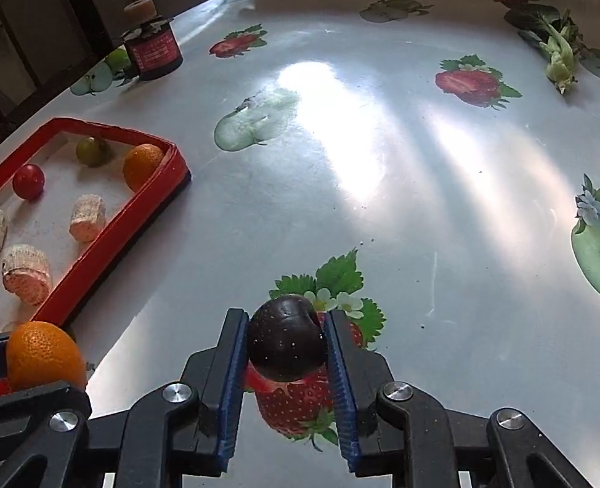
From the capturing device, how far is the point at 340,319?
0.115m

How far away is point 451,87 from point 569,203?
0.459ft

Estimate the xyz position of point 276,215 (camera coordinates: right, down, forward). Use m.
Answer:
(-0.014, -0.017, 0.223)

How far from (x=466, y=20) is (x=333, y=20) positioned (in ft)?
0.528

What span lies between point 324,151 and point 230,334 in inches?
6.77

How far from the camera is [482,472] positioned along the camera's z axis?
0.213 feet

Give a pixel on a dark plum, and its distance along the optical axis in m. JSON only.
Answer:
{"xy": [287, 339], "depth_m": 0.111}

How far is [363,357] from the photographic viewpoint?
98 mm

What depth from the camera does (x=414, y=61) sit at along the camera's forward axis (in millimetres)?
307

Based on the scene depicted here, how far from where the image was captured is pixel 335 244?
20.3 cm

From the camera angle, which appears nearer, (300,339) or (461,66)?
(300,339)

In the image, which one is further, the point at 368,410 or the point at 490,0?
the point at 490,0

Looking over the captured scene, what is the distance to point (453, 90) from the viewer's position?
272 mm

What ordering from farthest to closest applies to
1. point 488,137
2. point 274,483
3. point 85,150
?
1. point 85,150
2. point 488,137
3. point 274,483

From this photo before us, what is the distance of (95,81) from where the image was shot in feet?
1.270

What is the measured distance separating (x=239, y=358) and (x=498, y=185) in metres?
0.188

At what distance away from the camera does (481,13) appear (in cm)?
36.7

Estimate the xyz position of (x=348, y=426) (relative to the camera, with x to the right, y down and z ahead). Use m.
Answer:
(0.011, 0.041, 0.079)
